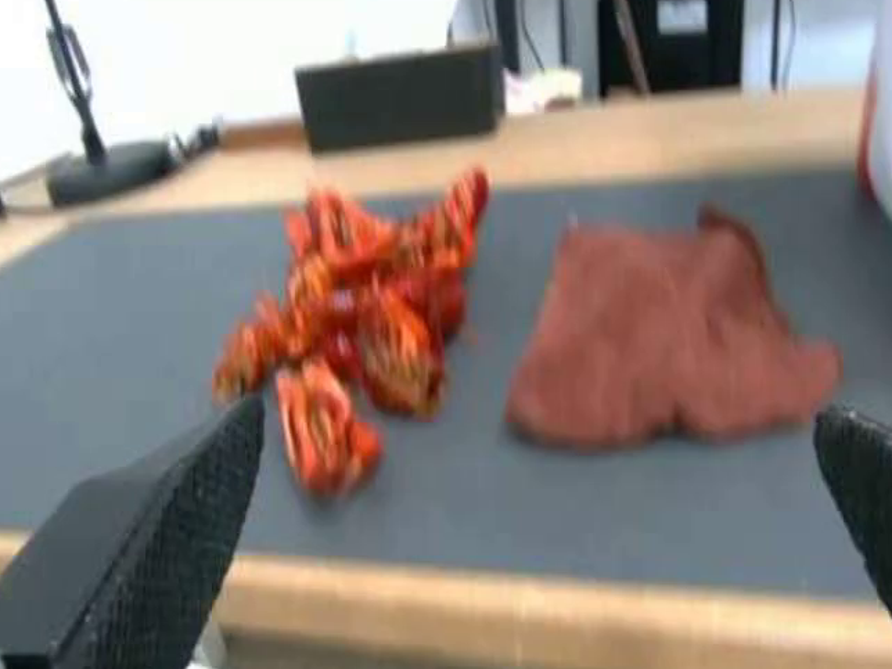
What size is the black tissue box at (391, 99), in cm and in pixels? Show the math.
Physical size: about 24.1 cm
Edge pixels: (302, 112), (503, 84)
Apparent size = sqrt((503 - 302)^2 + (112 - 84)^2) = 203 px
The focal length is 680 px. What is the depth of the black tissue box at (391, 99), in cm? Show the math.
Depth = focal length * physical size / apparent size = 680 * 24.1 / 203 = 80.7 cm
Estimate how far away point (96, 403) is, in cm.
41.7
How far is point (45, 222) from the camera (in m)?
0.749
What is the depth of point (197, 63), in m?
0.923
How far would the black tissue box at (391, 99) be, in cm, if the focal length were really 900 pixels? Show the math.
Depth = focal length * physical size / apparent size = 900 * 24.1 / 203 = 106.8 cm
